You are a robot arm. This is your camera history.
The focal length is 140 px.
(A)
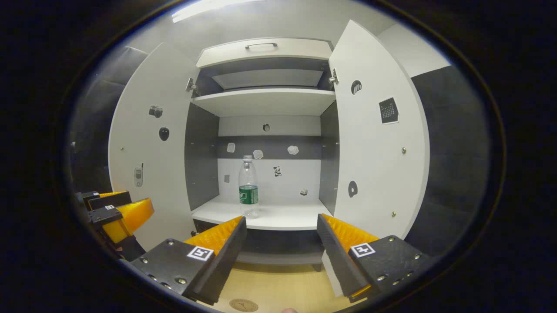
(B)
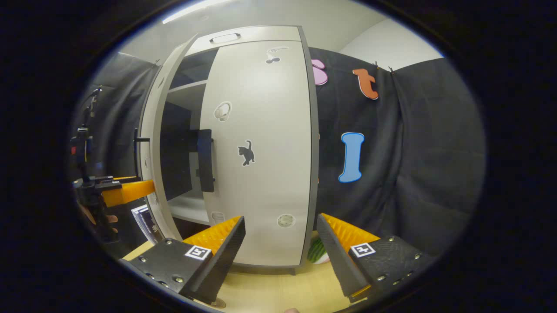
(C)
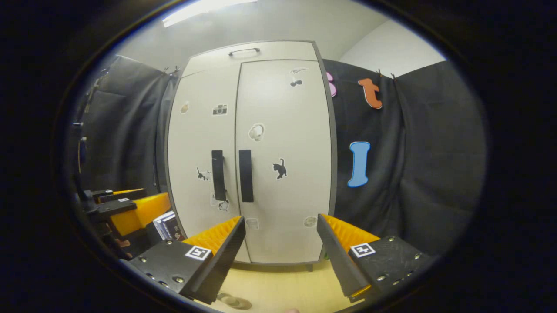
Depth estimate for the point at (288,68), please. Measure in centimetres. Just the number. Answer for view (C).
33.4
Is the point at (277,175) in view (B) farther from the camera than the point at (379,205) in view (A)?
yes
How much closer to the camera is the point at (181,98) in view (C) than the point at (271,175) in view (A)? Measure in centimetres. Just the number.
31.2
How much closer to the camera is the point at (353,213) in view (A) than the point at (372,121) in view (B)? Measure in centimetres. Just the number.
37.4
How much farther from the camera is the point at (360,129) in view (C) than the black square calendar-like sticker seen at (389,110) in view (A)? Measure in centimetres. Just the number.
55.2
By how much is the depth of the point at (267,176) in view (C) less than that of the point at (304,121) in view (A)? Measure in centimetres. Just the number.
27.9
